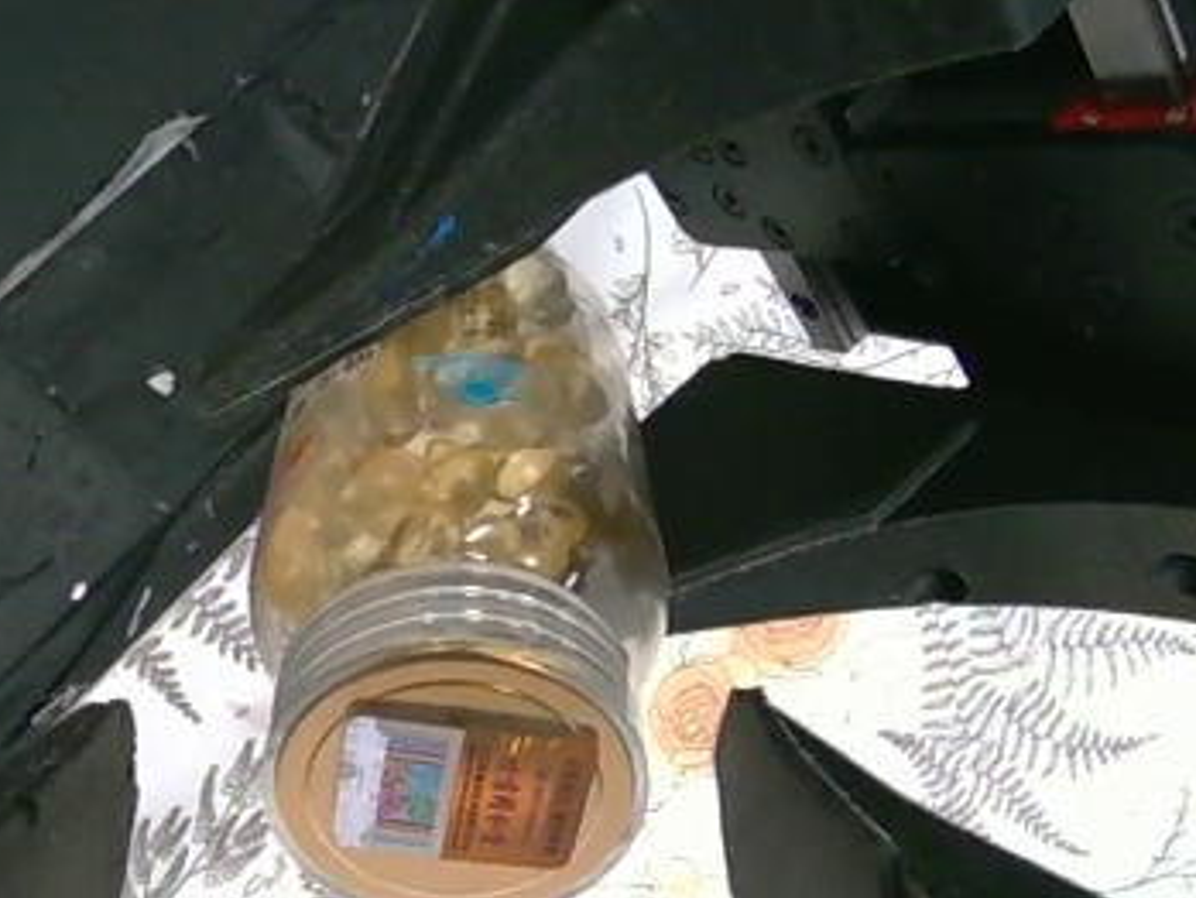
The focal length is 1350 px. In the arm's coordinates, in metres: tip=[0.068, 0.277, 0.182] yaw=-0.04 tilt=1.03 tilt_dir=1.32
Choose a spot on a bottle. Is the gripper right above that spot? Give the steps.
Bottle: pixel (457, 594)
Where the gripper would land: (427, 733)
Error right in the image ≈ -0.003 m
Error up in the image ≈ 0.014 m
Image right, in the arm's axes = (cos(yaw), sin(yaw)) = (cos(-0.04), sin(-0.04)) = (0.999, -0.040)
Image up, in the arm's axes = (-sin(yaw), cos(yaw)) = (0.040, 0.999)
Move = error right · image right + error up · image up = -0.003 · (0.999, -0.040) + 0.014 · (0.040, 0.999) = (-0.002, 0.014) m
Goal = tip + move = (0.068, 0.277) + (-0.002, 0.014) = (0.066, 0.291) m
Distance to move = √((-0.002)² + 0.014²) = 0.014 m
Lined up (within 0.02 m)? 0.014 < 0.02, so yes
